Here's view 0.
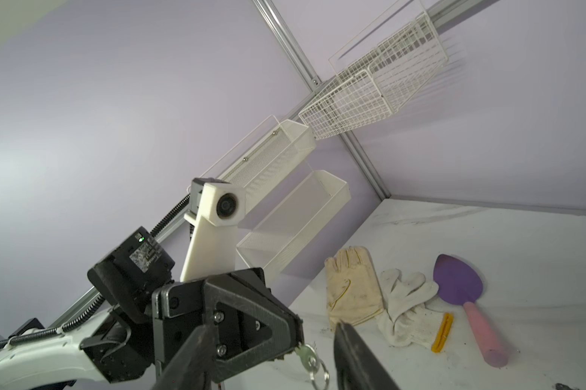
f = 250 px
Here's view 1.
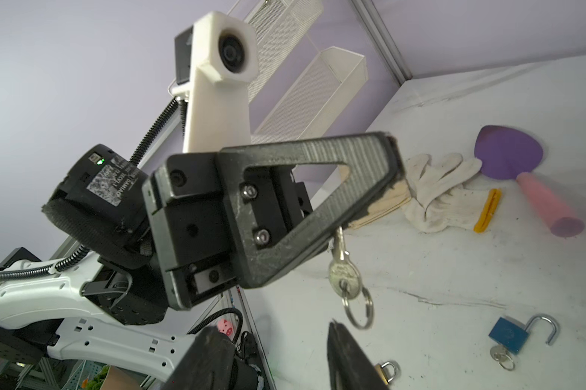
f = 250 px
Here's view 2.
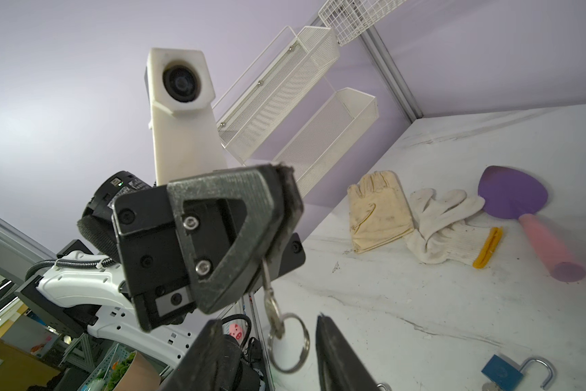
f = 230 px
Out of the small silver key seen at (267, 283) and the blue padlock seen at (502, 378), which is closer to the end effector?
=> the small silver key
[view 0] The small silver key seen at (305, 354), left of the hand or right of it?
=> right
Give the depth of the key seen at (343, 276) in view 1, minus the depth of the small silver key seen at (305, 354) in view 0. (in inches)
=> -1.5 inches
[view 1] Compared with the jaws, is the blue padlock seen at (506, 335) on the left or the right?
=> right
